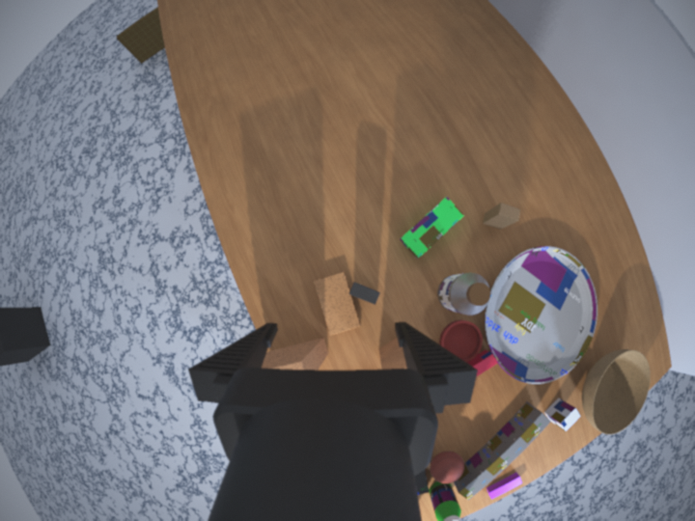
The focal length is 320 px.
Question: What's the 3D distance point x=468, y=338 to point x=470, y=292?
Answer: Approx. 0.154 metres.

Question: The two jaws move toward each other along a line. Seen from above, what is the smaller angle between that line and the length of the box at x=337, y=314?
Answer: Approx. 74°.

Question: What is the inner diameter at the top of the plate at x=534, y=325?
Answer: Approx. 0.237 metres.

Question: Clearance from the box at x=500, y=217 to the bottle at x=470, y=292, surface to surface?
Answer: Approx. 0.101 metres.

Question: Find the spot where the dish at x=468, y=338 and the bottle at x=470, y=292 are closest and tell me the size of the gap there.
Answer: Approx. 0.016 metres.

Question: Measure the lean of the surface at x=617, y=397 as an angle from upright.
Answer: Approx. 41°.

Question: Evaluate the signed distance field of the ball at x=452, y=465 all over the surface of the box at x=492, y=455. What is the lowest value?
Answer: Approx. 0.009 metres.

